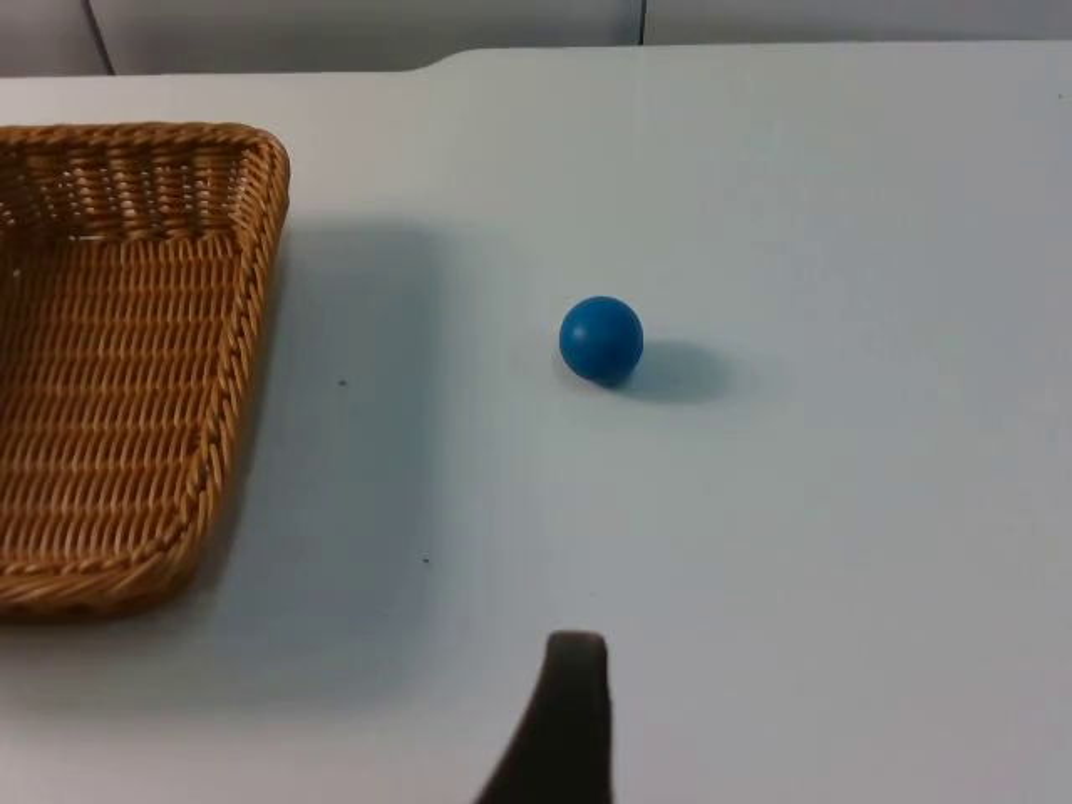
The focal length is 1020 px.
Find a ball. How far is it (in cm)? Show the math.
Pixel: (602, 340)
Opposite edges: (560, 326), (643, 354)
Apparent size = √((643 − 560)² + (354 − 326)²) = 88 px
Actual size ≈ 4.3 cm
Depth = focal length × actual size ÷ apparent size = 1020 × 4.3 ÷ 88 = 49.8 cm
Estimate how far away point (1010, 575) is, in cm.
44.9
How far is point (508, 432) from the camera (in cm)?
50.6
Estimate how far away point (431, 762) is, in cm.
39.7
